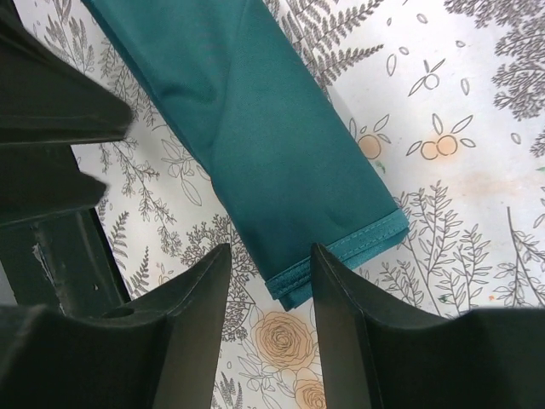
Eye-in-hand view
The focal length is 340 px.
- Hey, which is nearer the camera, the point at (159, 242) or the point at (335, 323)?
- The point at (335, 323)
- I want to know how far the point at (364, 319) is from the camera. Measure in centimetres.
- 6.8 cm
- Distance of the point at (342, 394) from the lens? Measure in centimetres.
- 8.2 cm
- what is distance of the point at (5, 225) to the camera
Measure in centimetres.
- 12.2 cm
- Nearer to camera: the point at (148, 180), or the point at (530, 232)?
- The point at (530, 232)
